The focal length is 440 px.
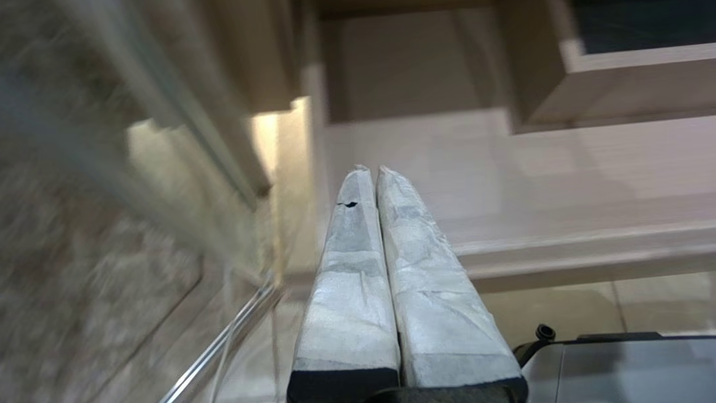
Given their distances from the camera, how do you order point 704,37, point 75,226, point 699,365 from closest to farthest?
point 699,365
point 704,37
point 75,226

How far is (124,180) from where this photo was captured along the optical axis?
0.27 m

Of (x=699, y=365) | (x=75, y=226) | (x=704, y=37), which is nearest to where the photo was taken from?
(x=699, y=365)

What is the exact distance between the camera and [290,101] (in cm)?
59.5

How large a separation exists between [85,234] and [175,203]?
51.2 cm

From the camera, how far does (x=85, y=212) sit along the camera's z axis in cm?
75.6

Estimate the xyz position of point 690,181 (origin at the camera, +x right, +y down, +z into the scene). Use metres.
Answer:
(0.413, -0.025, 0.552)

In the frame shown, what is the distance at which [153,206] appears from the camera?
0.30 metres

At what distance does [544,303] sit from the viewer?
0.75m

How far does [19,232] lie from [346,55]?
2.194 ft

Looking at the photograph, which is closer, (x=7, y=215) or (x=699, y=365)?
(x=699, y=365)

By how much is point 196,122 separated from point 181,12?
4.88 inches

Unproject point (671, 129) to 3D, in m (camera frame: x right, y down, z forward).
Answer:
(0.403, -0.092, 0.571)

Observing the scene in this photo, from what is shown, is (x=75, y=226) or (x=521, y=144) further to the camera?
(x=75, y=226)

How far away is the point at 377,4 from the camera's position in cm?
58.4

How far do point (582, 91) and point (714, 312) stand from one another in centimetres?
54.0

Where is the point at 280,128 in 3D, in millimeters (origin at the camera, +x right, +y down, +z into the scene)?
(-153, -143, 844)

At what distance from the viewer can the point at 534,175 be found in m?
0.55

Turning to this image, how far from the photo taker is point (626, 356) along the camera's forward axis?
19.58 inches

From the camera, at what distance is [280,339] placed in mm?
717

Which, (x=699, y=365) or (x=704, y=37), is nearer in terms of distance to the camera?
(x=699, y=365)

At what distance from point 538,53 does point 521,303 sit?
0.43 meters

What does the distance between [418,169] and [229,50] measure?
0.26 m
